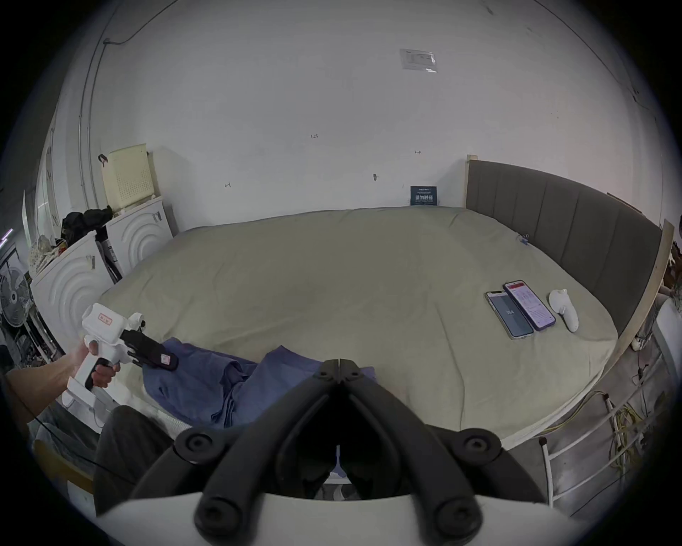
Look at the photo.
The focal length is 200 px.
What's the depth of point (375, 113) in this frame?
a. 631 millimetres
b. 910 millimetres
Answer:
b.
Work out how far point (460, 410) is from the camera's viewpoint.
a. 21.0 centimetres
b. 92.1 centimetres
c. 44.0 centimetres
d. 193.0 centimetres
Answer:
a.
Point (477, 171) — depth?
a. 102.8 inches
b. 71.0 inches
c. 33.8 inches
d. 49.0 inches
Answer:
c.
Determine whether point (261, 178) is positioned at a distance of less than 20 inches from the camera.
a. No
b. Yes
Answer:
a.
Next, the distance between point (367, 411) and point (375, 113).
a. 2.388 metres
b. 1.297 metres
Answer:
b.
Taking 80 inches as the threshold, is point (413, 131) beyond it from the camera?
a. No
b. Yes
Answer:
a.
